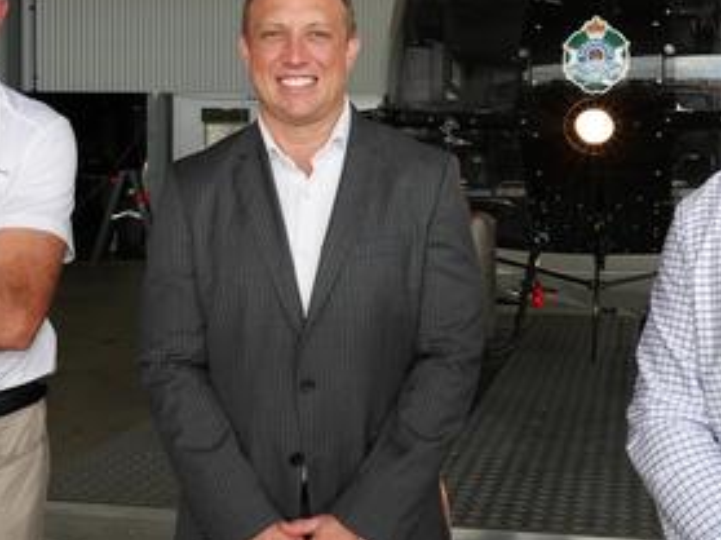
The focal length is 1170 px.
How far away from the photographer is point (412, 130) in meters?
4.33

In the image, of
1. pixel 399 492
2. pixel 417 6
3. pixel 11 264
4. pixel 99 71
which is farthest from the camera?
pixel 99 71

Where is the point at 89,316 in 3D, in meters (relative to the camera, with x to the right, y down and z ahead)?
(-1.96, 0.33, 8.58)

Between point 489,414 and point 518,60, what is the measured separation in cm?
126

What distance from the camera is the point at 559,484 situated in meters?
2.89

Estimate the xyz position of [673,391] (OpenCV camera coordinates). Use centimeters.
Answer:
(40, 15, 148)

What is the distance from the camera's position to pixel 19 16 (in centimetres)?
1345

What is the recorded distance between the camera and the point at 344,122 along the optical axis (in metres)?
1.66

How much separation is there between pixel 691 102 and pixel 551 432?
1241 millimetres

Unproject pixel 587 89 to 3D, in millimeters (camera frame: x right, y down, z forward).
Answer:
(708, -563, 3609)

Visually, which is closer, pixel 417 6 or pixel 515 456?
pixel 515 456

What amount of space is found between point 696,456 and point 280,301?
0.57 m

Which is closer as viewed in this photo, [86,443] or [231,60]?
[86,443]

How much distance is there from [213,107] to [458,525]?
10.4 metres

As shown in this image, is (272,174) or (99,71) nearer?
(272,174)

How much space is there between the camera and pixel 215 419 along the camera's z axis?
157 centimetres

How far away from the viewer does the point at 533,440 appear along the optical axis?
336cm

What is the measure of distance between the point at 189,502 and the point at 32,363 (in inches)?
18.4

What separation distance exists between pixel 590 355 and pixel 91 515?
2534 millimetres

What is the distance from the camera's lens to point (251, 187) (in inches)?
63.9

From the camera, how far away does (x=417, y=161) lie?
1639mm

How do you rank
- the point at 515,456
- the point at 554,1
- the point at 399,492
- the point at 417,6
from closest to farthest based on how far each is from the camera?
the point at 399,492 → the point at 515,456 → the point at 554,1 → the point at 417,6

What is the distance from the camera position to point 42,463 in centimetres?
194
